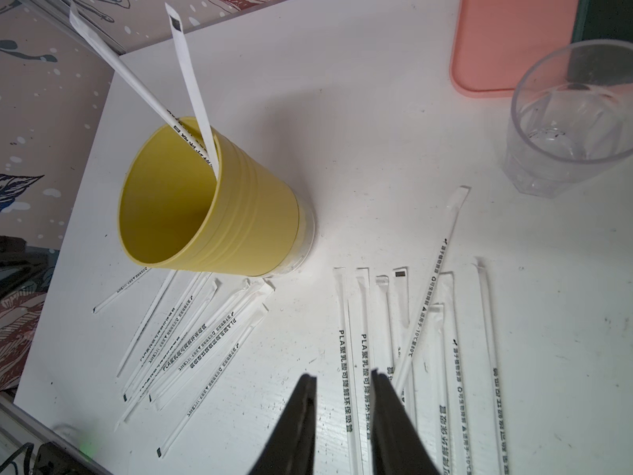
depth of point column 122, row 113 60.0 cm.
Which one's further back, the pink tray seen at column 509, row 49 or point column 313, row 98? Point column 313, row 98.
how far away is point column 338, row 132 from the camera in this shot 34.5 cm.
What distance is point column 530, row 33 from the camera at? 26.0 cm.
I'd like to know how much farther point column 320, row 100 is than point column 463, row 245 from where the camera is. 11.6 cm.
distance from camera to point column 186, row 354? 38.7 cm.
